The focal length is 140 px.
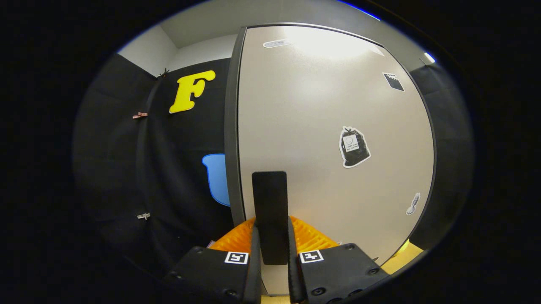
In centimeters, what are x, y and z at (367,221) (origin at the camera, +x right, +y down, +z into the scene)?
(17.0, 13.2, 16.5)

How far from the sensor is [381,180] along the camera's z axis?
0.169 meters

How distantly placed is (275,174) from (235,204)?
78 millimetres

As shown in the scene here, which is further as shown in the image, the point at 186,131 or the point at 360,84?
the point at 186,131

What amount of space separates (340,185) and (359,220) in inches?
3.69

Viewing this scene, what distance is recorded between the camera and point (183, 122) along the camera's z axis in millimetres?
530

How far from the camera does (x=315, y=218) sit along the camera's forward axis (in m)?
0.155

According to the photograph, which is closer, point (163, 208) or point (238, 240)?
point (238, 240)

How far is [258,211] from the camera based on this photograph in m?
0.116

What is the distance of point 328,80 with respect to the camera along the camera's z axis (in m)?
0.169

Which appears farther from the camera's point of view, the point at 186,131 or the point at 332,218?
the point at 186,131

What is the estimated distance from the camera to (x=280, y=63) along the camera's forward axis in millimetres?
174

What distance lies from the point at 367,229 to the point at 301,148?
0.693ft

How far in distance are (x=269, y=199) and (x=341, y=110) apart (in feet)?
0.540

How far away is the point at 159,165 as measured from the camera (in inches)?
20.12

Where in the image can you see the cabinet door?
[329,126]

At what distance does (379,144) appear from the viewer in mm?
171

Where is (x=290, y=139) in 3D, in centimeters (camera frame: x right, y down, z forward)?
(2.5, -2.3, 16.8)
